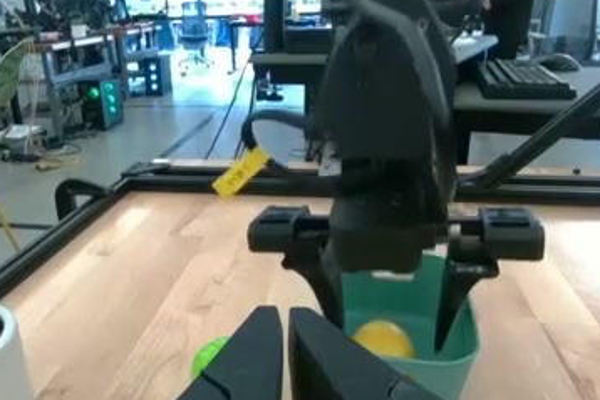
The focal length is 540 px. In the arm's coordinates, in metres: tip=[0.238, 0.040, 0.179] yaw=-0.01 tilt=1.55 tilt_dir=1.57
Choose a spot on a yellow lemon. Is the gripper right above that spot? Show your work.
Yellow lemon: pixel (381, 337)
Where the gripper would land: below the image
Error right in the image ≈ 0.081 m
Error up in the image ≈ 0.229 m
Image right, in the arm's axes = (cos(yaw), sin(yaw)) = (cos(-0.01), sin(-0.01)) = (1.000, -0.010)
Image up, in the arm's axes = (-sin(yaw), cos(yaw)) = (0.010, 1.000)
Move = error right · image right + error up · image up = 0.081 · (1.000, -0.010) + 0.229 · (0.010, 1.000) = (0.083, 0.228) m
Target = tip + move = (0.238, 0.040) + (0.083, 0.228) = (0.321, 0.268) m
Length of the move = √(0.083² + 0.228²) = 0.243 m
Lined up (within 0.02 m)? 0.243 ≥ 0.02, so no
